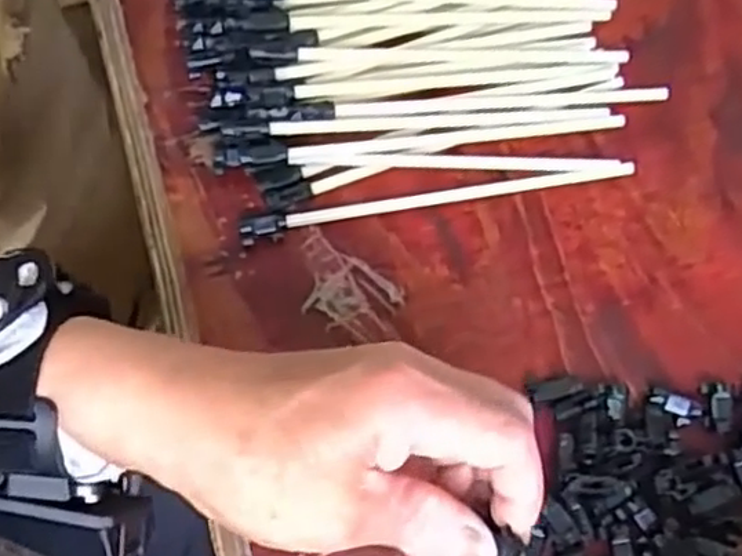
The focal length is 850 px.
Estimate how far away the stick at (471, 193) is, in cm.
42.0
